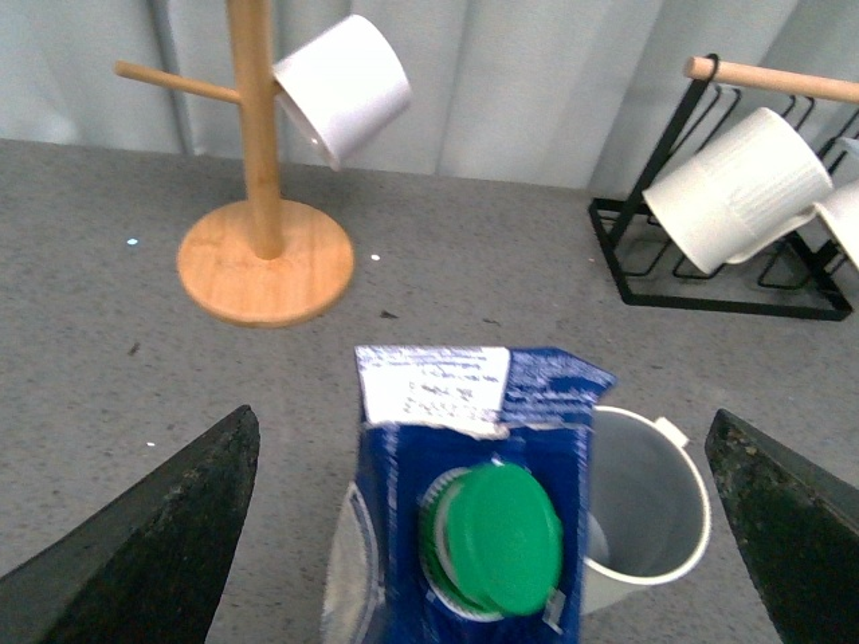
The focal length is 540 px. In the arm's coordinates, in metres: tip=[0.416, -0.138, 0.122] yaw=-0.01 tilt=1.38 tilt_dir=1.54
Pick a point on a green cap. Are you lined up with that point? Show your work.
Green cap: at (502, 556)
Spot straight below the gripper: (466, 476)
Offset right in the picture ≈ 0.008 m
Offset up in the picture ≈ -0.014 m
Picture right, in the arm's axes = (cos(yaw), sin(yaw)) = (cos(-0.01), sin(-0.01)) = (1.000, -0.010)
Picture up, in the arm's axes = (-sin(yaw), cos(yaw)) = (0.010, 1.000)
Move = offset right * picture right + offset up * picture up = 0.008 * (1.000, -0.010) + (-0.014) * (0.010, 1.000) = (0.008, -0.014) m
New position = tip + move = (0.416, -0.138) + (0.008, -0.014) = (0.424, -0.152) m
Length of the move = sqrt(0.008^2 + (-0.014)^2) = 0.016 m
Lined up (within 0.02 m)? 0.016 < 0.02, so yes
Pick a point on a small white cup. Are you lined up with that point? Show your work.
Small white cup: at (344, 83)
Spot straight below the gripper: (466, 476)
Offset right in the picture ≈ -0.058 m
Offset up in the picture ≈ 0.261 m
Picture right, in the arm's axes = (cos(yaw), sin(yaw)) = (cos(-0.01), sin(-0.01)) = (1.000, -0.010)
Picture up, in the arm's axes = (-sin(yaw), cos(yaw)) = (0.010, 1.000)
Move = offset right * picture right + offset up * picture up = -0.058 * (1.000, -0.010) + 0.261 * (0.010, 1.000) = (-0.055, 0.262) m
New position = tip + move = (0.416, -0.138) + (-0.055, 0.262) = (0.361, 0.124) m
Length of the move = sqrt((-0.055)^2 + 0.262^2) = 0.268 m
Lined up (within 0.02 m)? 0.268 >= 0.02, so no
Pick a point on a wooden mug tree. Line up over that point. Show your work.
Wooden mug tree: at (266, 260)
Spot straight below the gripper: (466, 476)
Offset right in the picture ≈ -0.110 m
Offset up in the picture ≈ 0.271 m
Picture right, in the arm's axes = (cos(yaw), sin(yaw)) = (cos(-0.01), sin(-0.01)) = (1.000, -0.010)
Picture up, in the arm's axes = (-sin(yaw), cos(yaw)) = (0.010, 1.000)
Move = offset right * picture right + offset up * picture up = -0.110 * (1.000, -0.010) + 0.271 * (0.010, 1.000) = (-0.107, 0.272) m
New position = tip + move = (0.416, -0.138) + (-0.107, 0.272) = (0.309, 0.134) m
Length of the move = sqrt((-0.107)^2 + 0.272^2) = 0.292 m
Lined up to begin with (within 0.02 m)? 0.292 >= 0.02, so no
